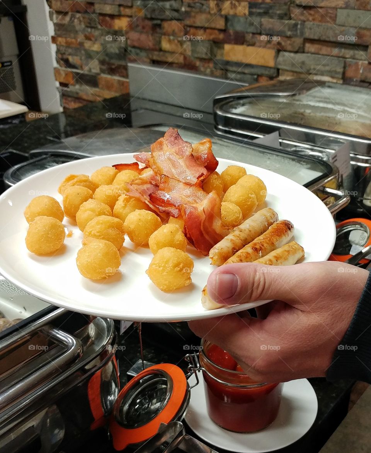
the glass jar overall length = 12.5 cm
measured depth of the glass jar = 82.6 cm
